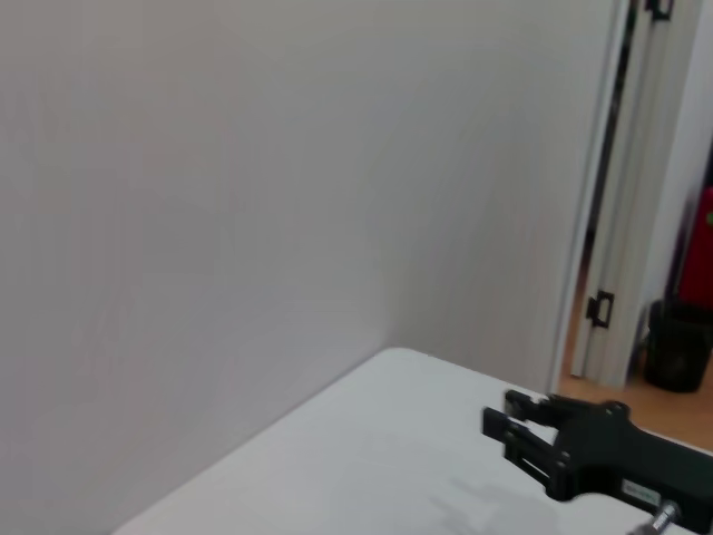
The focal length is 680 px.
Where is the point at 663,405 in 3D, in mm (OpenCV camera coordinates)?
(1061, 455, 2316)

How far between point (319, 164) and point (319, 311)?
14.4 cm

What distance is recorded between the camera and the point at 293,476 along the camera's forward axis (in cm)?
55.9

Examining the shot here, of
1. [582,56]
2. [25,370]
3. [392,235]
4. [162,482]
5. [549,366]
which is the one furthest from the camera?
[549,366]

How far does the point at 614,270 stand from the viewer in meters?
2.354

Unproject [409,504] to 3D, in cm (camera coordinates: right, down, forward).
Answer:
(4.7, 18.2, 53.0)

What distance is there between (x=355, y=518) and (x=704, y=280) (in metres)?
2.527

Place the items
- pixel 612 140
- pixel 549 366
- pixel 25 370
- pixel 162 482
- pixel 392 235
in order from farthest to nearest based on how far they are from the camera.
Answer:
pixel 612 140
pixel 549 366
pixel 392 235
pixel 162 482
pixel 25 370

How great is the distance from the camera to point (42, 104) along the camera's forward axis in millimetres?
369

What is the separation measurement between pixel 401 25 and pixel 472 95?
0.193 meters

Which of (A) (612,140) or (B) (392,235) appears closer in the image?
(B) (392,235)

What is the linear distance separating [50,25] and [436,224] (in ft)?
1.733

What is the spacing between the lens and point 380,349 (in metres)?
0.773

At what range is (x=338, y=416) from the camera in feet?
2.117

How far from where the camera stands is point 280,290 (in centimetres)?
58.8

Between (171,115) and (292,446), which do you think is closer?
(171,115)

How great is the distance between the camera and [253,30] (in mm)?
486

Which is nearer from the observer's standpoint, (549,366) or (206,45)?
(206,45)

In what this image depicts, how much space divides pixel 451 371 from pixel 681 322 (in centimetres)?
188.2

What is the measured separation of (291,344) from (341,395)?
94mm

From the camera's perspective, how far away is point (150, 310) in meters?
0.469

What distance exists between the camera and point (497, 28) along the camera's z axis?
0.823m

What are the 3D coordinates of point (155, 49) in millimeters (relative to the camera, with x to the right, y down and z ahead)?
(-119, -136, 421)
